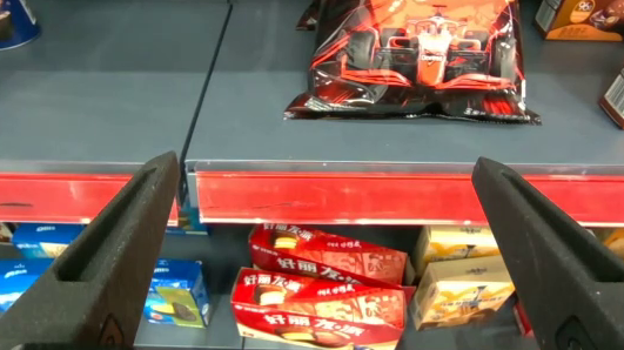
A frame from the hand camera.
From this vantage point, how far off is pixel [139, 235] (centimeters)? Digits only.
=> 8.7
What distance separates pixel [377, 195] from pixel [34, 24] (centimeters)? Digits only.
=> 40.7
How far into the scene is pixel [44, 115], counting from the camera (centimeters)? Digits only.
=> 32.1
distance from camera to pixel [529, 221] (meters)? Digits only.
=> 0.092
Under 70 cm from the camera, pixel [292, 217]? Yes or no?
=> Yes.
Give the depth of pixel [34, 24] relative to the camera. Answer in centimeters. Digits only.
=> 40.7
